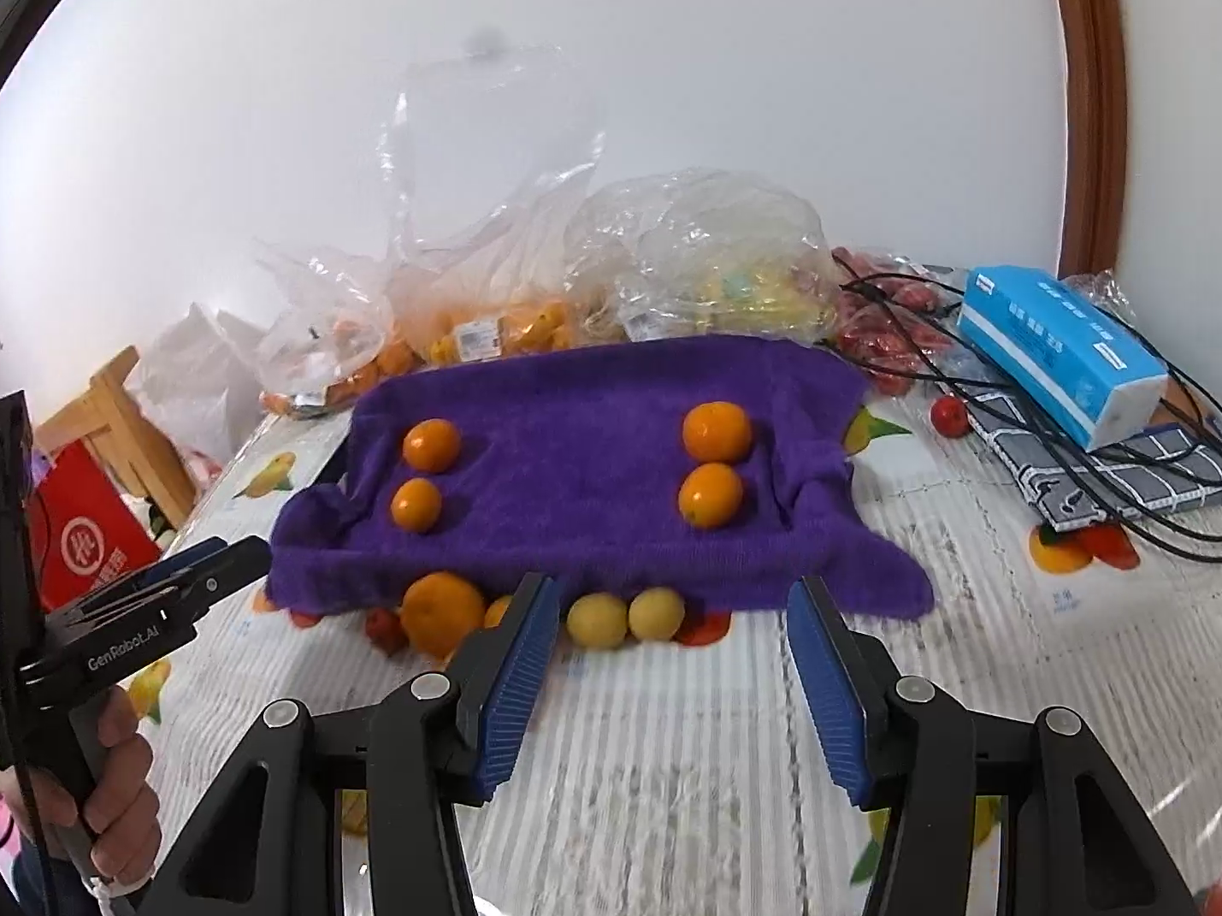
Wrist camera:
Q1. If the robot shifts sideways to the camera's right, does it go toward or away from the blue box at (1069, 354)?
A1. toward

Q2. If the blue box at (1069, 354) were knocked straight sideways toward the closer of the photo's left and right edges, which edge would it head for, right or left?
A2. right

